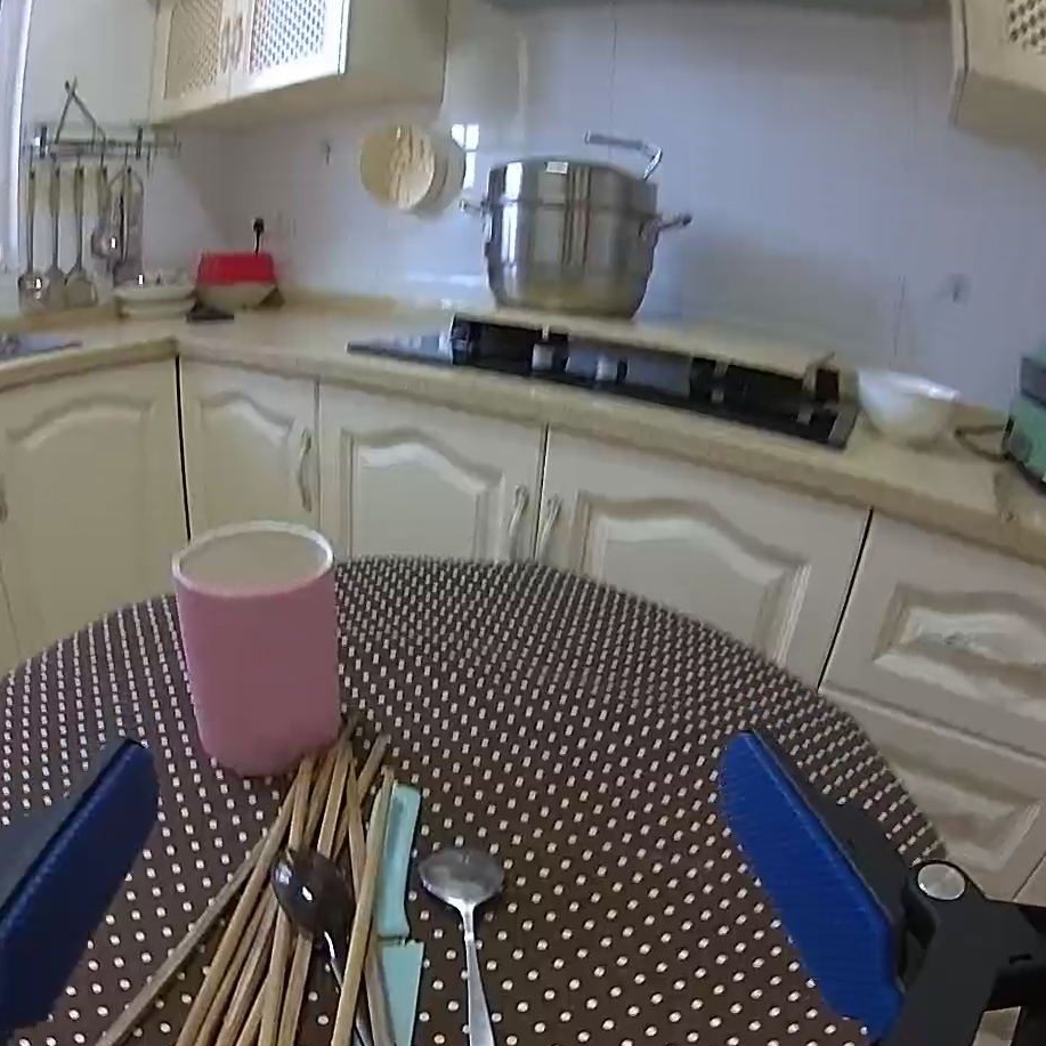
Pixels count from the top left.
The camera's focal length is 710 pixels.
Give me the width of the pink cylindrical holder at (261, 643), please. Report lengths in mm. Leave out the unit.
77
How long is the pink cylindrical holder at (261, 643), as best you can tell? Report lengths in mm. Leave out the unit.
135
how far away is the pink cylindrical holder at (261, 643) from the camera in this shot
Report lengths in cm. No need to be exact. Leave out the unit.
32
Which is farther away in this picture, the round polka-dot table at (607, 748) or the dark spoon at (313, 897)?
round polka-dot table
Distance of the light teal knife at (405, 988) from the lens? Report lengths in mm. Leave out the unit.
233
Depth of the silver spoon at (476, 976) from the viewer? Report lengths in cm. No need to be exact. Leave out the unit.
24
